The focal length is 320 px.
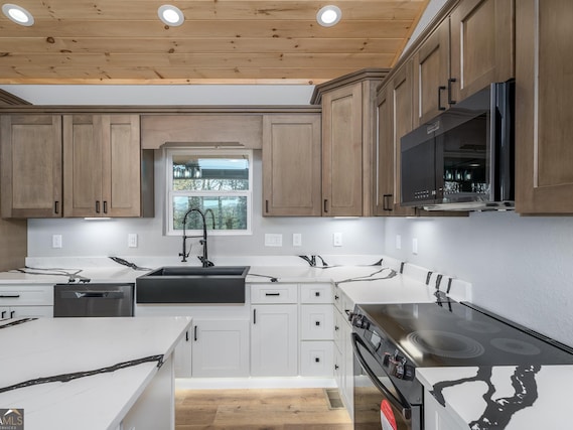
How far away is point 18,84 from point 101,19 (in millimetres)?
1275

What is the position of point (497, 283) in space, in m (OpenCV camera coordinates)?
(1.01, 0.33, 1.55)

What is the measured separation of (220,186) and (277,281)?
115cm

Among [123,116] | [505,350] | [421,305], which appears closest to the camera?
[505,350]

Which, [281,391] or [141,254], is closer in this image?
[281,391]

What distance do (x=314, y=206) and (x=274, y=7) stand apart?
1.49 meters

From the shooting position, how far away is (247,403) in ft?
7.36

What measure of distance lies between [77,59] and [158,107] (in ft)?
2.74

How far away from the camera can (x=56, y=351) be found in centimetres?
100

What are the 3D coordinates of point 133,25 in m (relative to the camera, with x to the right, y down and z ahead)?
(-1.15, -1.42, 2.38)

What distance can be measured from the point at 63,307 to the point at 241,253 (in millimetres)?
1405

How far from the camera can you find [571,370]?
0.97 m

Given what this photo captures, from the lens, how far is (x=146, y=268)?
283 cm

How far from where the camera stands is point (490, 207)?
52.6 inches

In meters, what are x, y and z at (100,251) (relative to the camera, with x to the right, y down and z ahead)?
(-1.71, 0.33, 2.89)

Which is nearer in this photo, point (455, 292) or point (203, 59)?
point (455, 292)

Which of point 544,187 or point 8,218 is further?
point 8,218

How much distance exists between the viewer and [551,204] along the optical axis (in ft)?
2.79

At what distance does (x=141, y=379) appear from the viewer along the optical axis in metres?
0.84

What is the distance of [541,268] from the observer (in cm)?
129

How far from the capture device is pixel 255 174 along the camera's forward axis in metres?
3.00

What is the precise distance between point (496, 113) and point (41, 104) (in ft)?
11.8

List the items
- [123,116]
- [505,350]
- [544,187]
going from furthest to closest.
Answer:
[123,116], [505,350], [544,187]
